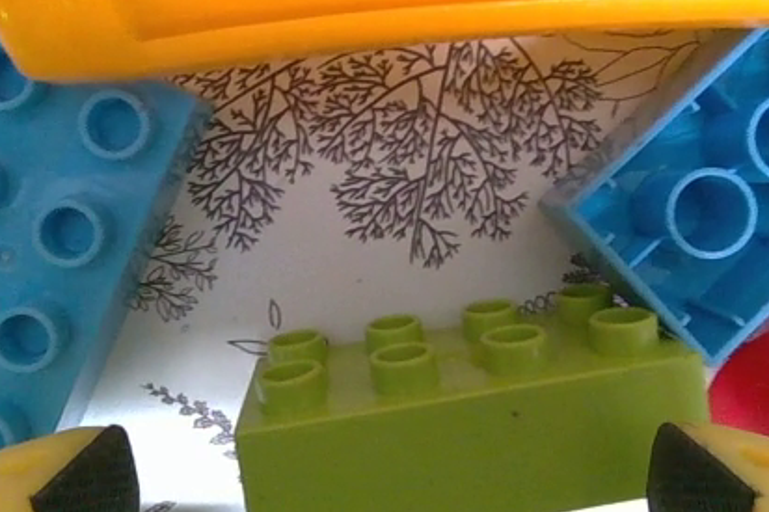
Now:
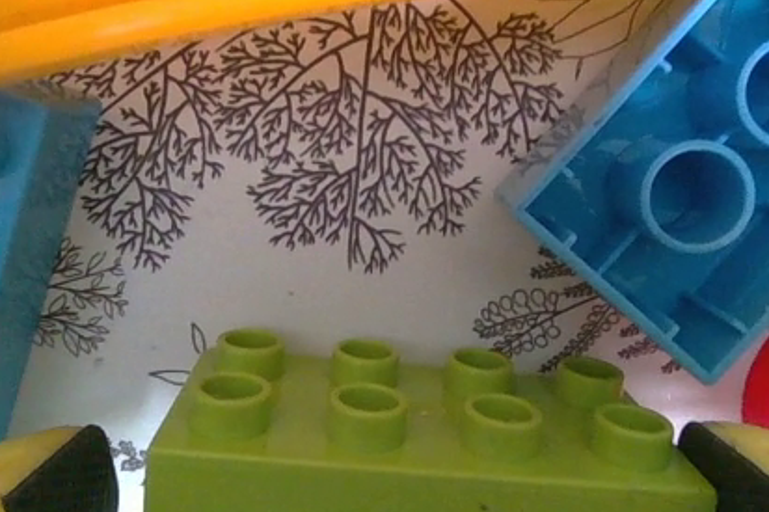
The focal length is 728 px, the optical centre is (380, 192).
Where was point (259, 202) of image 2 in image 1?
[340, 198]
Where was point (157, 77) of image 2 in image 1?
[265, 85]
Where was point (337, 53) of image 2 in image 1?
[418, 79]
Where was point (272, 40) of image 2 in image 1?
[365, 63]
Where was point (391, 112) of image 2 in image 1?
[458, 132]
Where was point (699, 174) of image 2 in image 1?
[708, 200]
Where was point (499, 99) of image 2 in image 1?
[548, 129]
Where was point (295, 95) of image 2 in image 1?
[379, 111]
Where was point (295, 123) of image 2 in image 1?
[377, 135]
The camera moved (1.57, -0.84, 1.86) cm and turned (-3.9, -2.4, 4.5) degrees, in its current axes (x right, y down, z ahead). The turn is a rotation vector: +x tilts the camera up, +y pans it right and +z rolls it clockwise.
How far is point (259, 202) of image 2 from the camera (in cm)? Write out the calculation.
In image 1: (340, 198)
Lens distortion: small
Without the rotation = (340, 198) rotated by (3.9, 2.4, -4.5) degrees = (369, 150)
Shift in x = 369 - 259 = 110 px
Pixels from centre = 369 - 380 = -11 px
Depth = (focal length · move right - pixels from centre · move ahead) / shift = (728 · 1.57 - (-11) · 1.86) / 110 = (1142.96 - (-20.46)) / 110 = 1163.42 / 110 = 10.6 cm
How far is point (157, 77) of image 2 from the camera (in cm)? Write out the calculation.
In image 1: (265, 85)
Lens distortion: small
Without the rotation = (265, 85) rotated by (3.9, 2.4, -4.5) degrees = (285, 43)
Shift in x = 285 - 157 = 128 px
Pixels from centre = 285 - 380 = -95 px
Depth = (focal length · move right - pixels from centre · move ahead) / shift = (728 · 1.57 - (-95) · 1.86) / 128 = (1142.96 - (-176.7)) / 128 = 1319.66 / 128 = 10.3 cm
